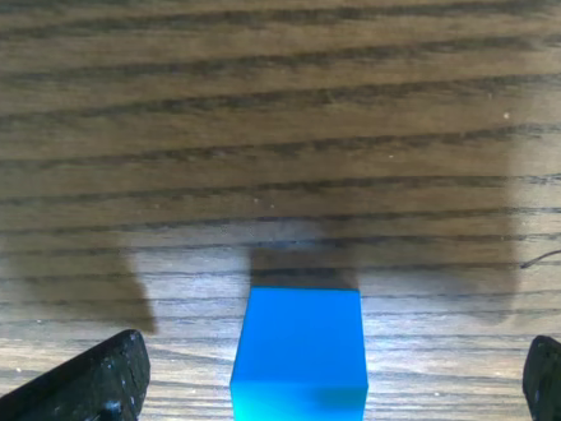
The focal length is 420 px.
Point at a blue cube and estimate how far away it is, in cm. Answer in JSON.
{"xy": [300, 383], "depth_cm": 7.6}
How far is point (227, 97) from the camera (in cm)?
7.4
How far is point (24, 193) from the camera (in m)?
0.084
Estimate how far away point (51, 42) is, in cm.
6.9
